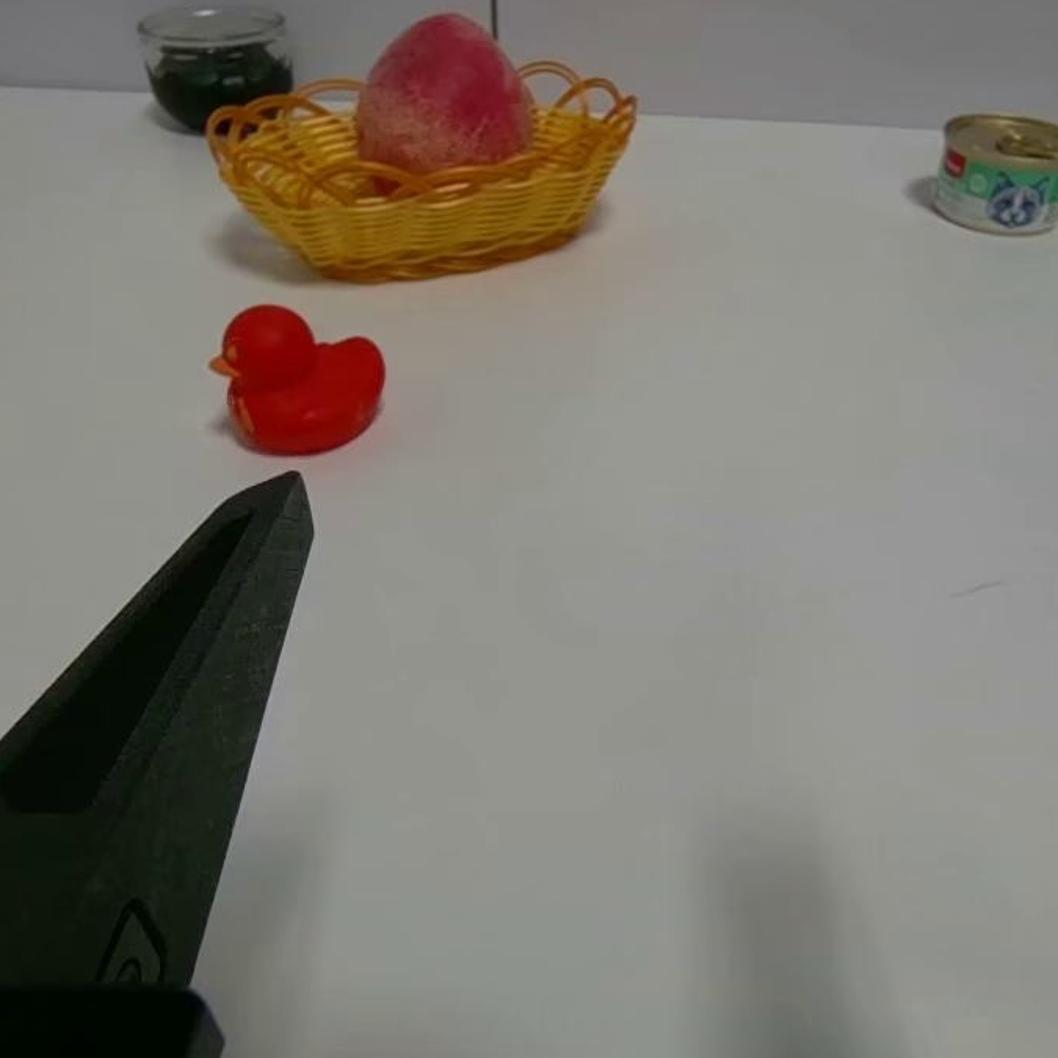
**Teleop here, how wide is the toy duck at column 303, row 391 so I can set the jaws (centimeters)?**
Maybe 5cm.

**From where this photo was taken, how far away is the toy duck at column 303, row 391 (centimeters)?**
That's 31cm.

